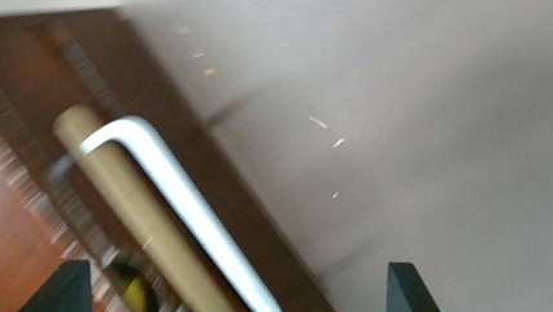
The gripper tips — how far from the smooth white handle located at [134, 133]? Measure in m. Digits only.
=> 0.138
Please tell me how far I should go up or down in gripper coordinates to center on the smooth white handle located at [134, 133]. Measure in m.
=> 0.024 up
